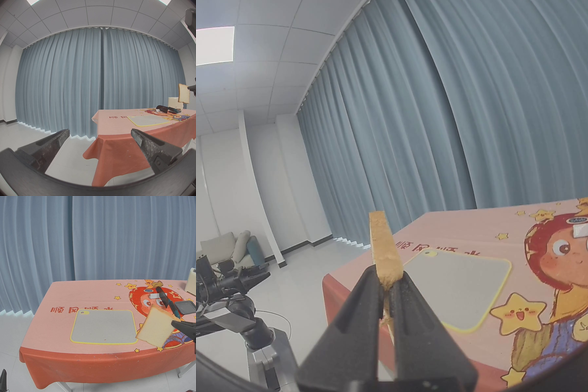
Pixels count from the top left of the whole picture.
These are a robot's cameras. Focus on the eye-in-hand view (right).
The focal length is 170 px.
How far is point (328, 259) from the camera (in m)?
2.481
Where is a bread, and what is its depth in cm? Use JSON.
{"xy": [383, 249], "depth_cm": 9.4}
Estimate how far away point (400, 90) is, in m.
1.378
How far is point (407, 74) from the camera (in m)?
1.257
